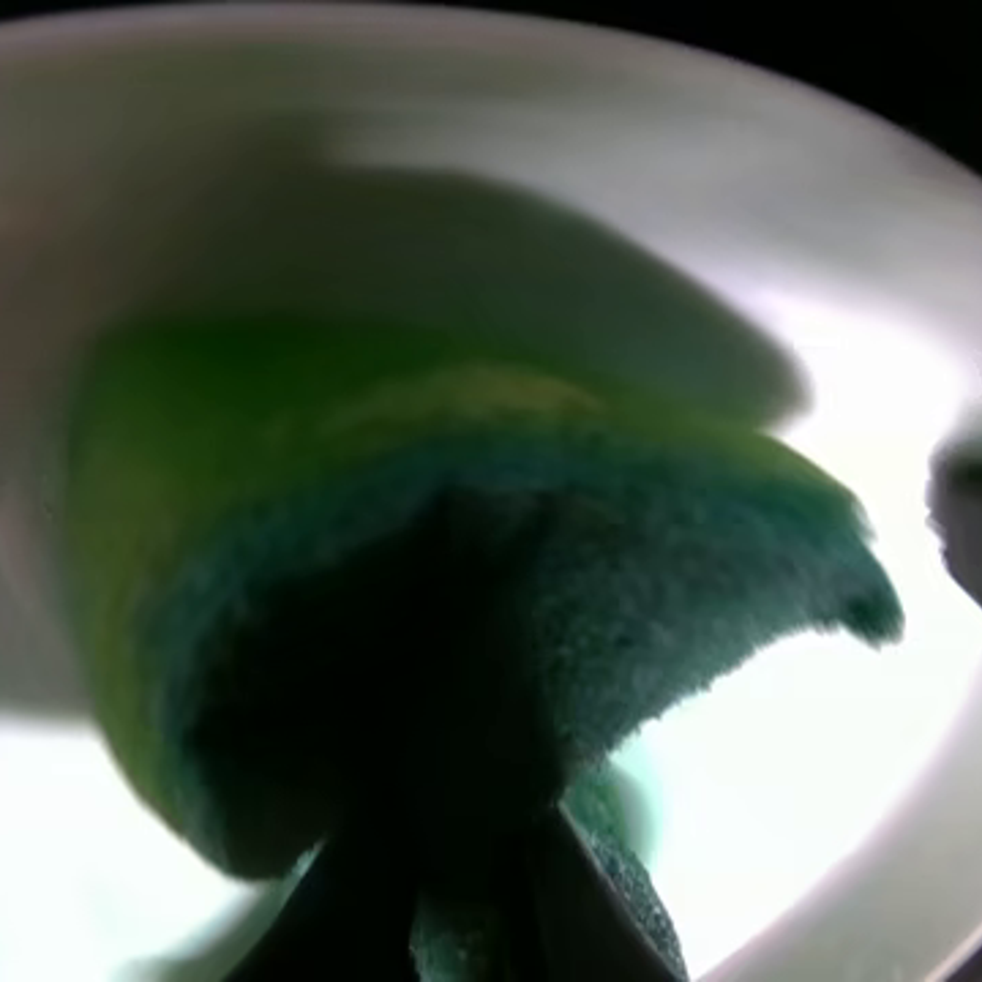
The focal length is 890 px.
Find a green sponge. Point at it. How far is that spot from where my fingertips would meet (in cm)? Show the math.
Where the fingertips would meet: at (441, 804), depth ≈ 9.5 cm
Green sponge: at (429, 549), depth ≈ 7.6 cm
Ahead = object depth - fingertip depth = 7.6 - 9.5 = -1.9 cm
Right of the fingertips ≈ -0.1 cm
Down from the fingertips ≈ -2.9 cm
Distance = √(ahead² + right² + down²) = √((-1.9)² + (-0.1)² + (-2.9)²) = 3.5 cm
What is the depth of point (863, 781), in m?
0.131
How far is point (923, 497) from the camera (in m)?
0.101
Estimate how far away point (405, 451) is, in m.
0.072
